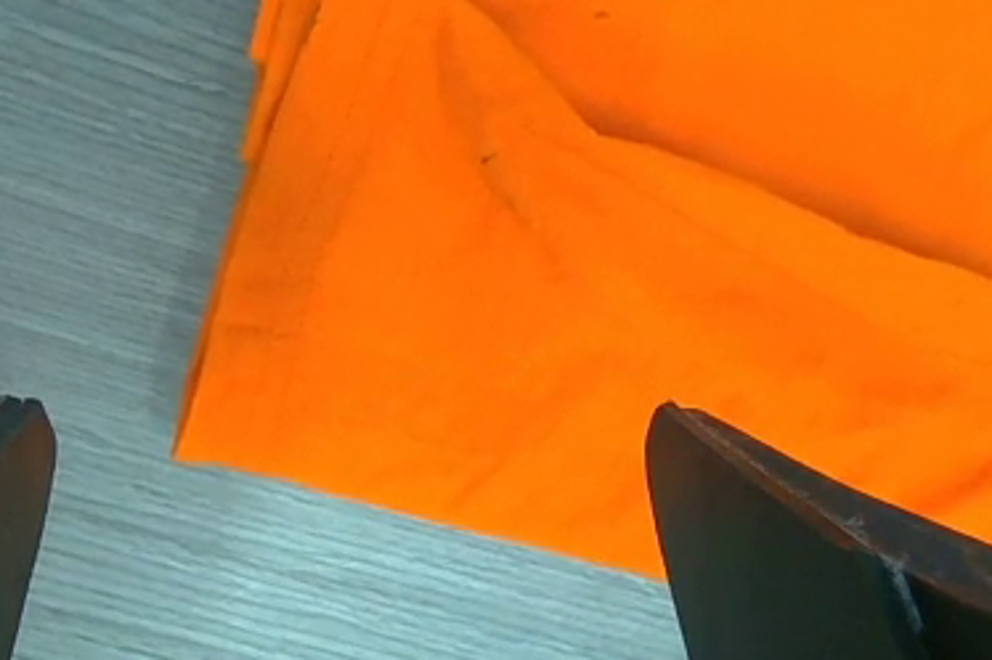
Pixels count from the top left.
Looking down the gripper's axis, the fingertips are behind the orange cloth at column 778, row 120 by 10.9 centimetres.
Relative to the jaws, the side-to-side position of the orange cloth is 10.2 centimetres to the right.
